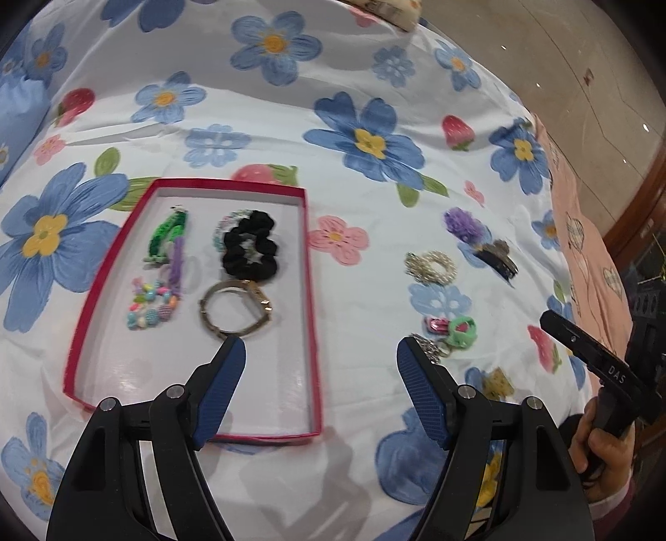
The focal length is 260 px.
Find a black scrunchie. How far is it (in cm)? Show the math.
Pixel: (255, 228)
Edge pixels: (224, 245), (276, 245)
Size in the image = 276 - 224 = 52 px
Actual size ≈ 5.3 cm
Distance from the camera = focal length * actual size / size in the image = 260 * 5.3 / 52 = 26.5 cm
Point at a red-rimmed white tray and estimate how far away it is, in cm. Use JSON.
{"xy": [276, 403], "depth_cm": 18.3}
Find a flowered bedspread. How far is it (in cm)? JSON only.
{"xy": [410, 149], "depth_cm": 52.3}
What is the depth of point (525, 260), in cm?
46.3
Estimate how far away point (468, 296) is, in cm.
32.3
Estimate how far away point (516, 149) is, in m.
0.54
